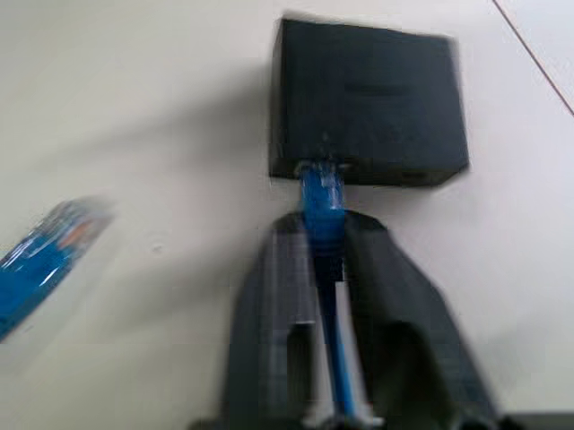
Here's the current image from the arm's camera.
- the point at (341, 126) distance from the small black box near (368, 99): 12mm.
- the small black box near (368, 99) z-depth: 95mm.
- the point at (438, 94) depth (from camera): 99mm.
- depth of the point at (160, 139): 110mm.
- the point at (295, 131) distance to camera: 91mm.
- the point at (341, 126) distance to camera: 92mm.
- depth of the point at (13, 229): 98mm.
